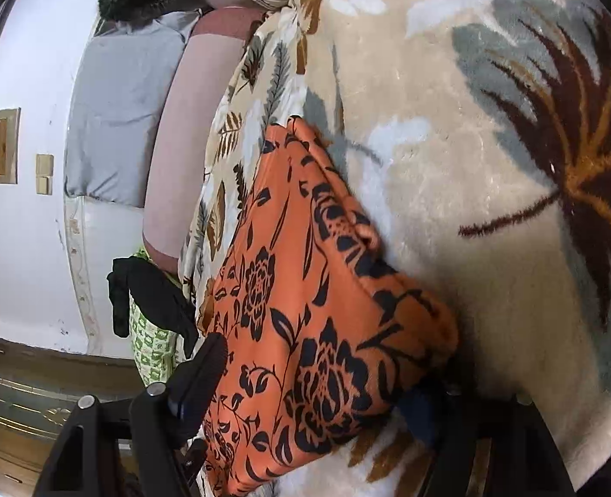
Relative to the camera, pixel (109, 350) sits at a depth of 115.4 cm.
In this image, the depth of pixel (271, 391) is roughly 15.9 cm.
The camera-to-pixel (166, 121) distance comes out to 57.9 cm.
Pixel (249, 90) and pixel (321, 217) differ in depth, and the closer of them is pixel (321, 217).
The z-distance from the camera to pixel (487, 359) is 7.0 cm.
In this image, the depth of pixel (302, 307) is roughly 13.8 cm.
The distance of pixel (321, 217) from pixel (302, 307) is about 4.8 cm.
